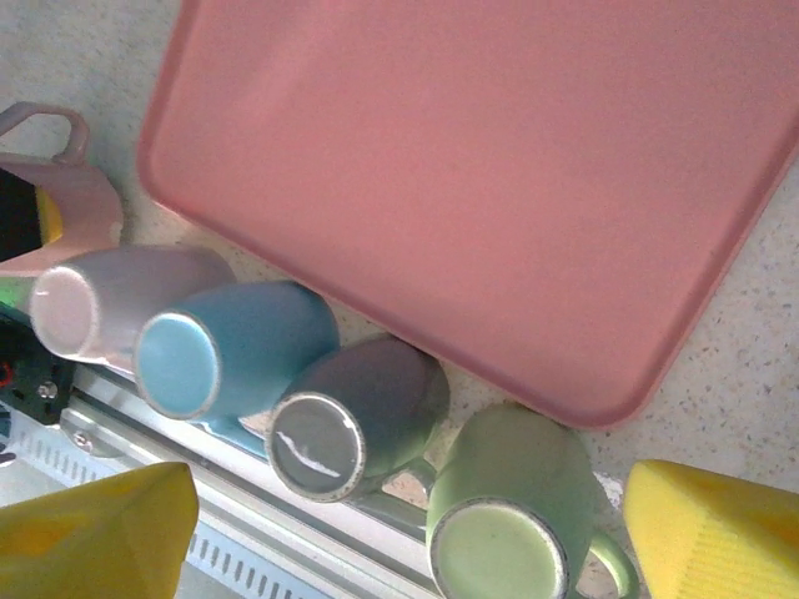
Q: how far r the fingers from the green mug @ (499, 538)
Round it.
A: 0.13 metres
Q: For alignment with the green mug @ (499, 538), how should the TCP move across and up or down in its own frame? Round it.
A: right: 0.04 metres and down: 0.10 metres
